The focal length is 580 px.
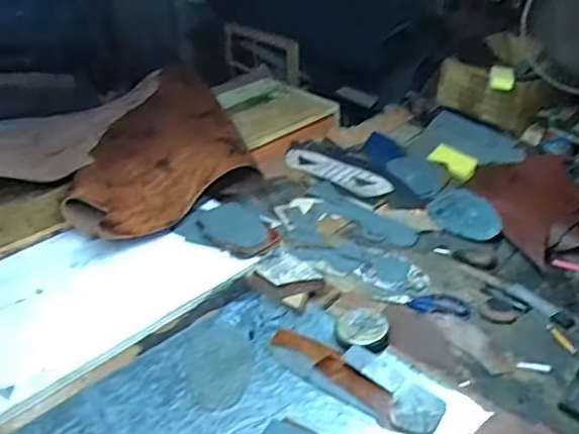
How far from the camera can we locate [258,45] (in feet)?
5.635

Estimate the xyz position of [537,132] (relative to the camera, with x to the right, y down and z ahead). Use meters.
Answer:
(0.591, -0.201, 1.382)

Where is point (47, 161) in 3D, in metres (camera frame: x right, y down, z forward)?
(-0.474, -0.108, 1.137)

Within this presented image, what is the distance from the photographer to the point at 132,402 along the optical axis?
0.766 m

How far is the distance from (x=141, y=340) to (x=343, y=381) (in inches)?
12.06

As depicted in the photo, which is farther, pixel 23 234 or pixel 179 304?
pixel 23 234

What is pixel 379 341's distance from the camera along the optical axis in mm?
813

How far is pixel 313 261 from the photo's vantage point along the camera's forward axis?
1.031 metres

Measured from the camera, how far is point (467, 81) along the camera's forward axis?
1.411m

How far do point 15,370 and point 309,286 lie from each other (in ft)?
1.456

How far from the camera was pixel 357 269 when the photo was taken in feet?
3.334

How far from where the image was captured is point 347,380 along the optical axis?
0.771 m

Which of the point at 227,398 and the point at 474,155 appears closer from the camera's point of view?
the point at 227,398

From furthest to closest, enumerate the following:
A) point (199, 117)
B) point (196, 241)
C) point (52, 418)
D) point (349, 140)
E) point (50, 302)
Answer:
point (349, 140), point (199, 117), point (196, 241), point (50, 302), point (52, 418)

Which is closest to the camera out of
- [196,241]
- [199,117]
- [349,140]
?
[196,241]

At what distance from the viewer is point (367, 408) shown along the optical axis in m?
0.729

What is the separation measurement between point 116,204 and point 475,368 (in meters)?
0.655

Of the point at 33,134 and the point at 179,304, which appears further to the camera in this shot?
the point at 33,134

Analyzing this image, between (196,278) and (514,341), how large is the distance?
50.6cm

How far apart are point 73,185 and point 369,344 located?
0.608m

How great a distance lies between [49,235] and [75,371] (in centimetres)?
32.0

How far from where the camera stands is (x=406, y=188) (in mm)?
1243

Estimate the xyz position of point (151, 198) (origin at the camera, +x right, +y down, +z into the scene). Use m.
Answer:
(-0.250, -0.034, 1.047)
